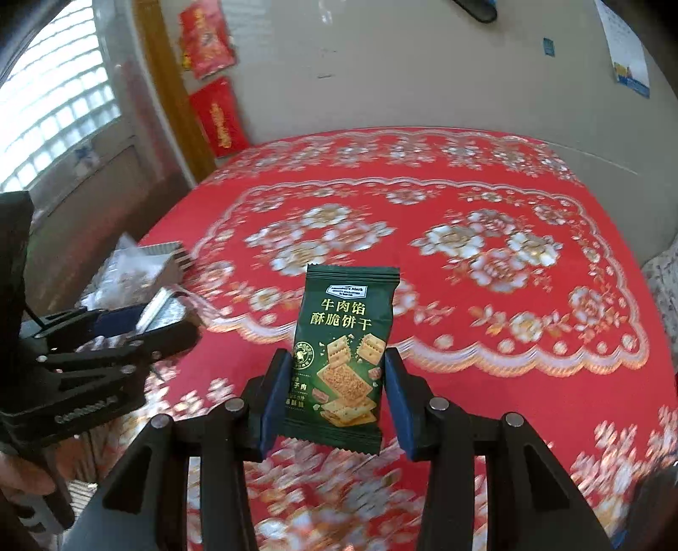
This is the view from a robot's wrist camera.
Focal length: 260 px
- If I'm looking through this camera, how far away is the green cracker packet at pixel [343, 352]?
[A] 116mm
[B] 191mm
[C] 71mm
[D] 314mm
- A
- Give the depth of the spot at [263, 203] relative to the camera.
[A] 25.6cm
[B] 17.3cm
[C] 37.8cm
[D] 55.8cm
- C
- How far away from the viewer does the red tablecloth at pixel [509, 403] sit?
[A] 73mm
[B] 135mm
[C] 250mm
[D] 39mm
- B
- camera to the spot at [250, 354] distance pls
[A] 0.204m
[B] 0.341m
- A
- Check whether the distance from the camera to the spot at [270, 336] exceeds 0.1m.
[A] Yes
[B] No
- A
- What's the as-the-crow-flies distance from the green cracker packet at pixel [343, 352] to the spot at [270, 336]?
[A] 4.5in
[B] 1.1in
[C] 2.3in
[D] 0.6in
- A
